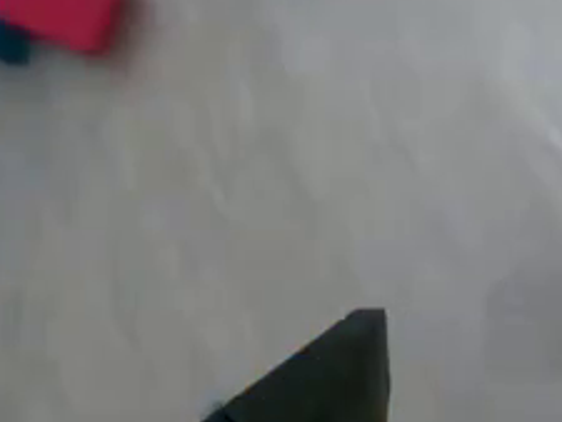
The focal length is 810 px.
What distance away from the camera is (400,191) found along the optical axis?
256 millimetres

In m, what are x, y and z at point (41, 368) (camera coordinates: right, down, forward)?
(-0.083, 0.056, 0.310)

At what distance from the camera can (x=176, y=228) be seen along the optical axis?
290 mm

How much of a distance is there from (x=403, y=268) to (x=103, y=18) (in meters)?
0.129

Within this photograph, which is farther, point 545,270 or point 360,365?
point 545,270

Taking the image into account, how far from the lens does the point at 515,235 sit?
23.9cm

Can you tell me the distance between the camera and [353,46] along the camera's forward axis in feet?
0.873

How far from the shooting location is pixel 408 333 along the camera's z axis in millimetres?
252

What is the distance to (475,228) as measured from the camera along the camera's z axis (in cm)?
24.5

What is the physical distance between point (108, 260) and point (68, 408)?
54mm

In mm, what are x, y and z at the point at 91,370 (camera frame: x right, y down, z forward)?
(-64, 56, 301)

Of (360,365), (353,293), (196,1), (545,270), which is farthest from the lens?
(196,1)

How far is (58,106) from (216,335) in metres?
0.103

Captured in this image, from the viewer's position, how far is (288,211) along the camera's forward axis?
0.273m

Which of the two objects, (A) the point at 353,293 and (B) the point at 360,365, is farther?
(A) the point at 353,293

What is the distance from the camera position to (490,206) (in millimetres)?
243

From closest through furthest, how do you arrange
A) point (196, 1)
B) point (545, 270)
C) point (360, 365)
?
point (360, 365) < point (545, 270) < point (196, 1)

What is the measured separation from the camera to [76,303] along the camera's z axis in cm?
30.6

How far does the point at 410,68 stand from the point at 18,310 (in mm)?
167

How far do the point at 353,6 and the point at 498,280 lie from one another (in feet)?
0.331

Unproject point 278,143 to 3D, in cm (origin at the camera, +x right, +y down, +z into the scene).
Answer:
(0.0, -2.2, 27.6)

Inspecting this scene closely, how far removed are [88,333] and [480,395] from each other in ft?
0.461
